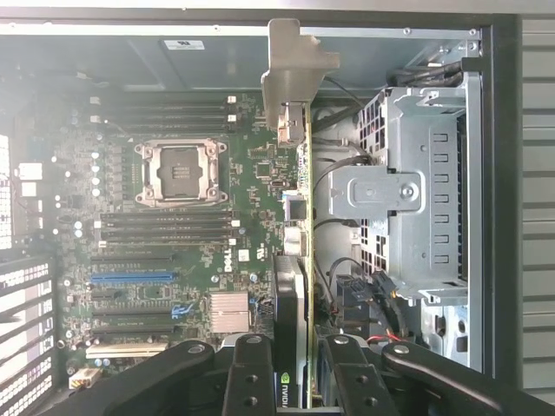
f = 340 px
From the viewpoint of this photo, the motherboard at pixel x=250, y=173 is 15.3 inches away.
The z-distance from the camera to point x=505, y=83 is 9.8 inches.
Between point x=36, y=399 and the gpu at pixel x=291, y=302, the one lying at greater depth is point x=36, y=399.
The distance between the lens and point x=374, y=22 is 9.7 inches.
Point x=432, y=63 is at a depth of 12.1 inches.
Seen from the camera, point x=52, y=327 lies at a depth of 14.6 inches.
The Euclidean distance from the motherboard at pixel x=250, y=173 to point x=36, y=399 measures 12.6 inches.
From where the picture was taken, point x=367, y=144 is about 14.7 inches away.
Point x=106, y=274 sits 14.9 inches from the camera.
